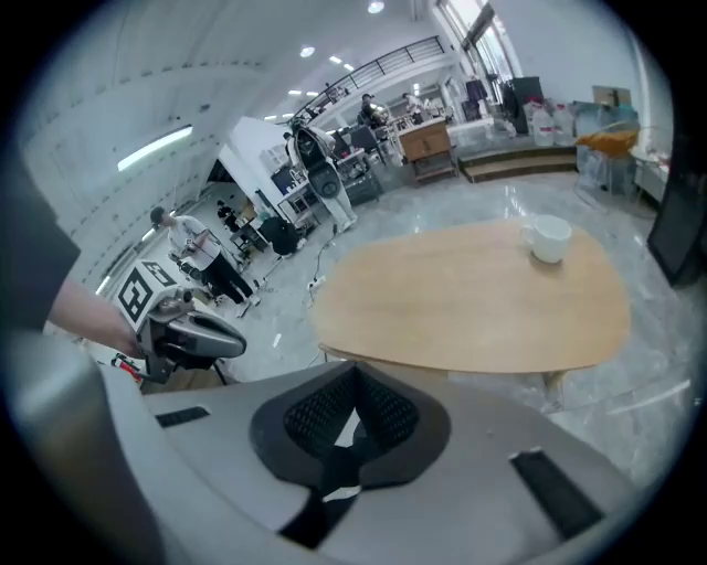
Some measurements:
Depth estimate for the point at <271, 259>, please. Measure in meters. -> 3.51
Depth estimate for the point at <229, 158>, please. Measure in meters. -> 3.33
Depth estimate for the point at <295, 183>, please. Measure in meters. -> 3.37
Depth estimate for the point at <270, 322>, please. Measure in meters. -> 1.74
Depth estimate for the point at <424, 209>, please. Measure in meters. -> 1.81
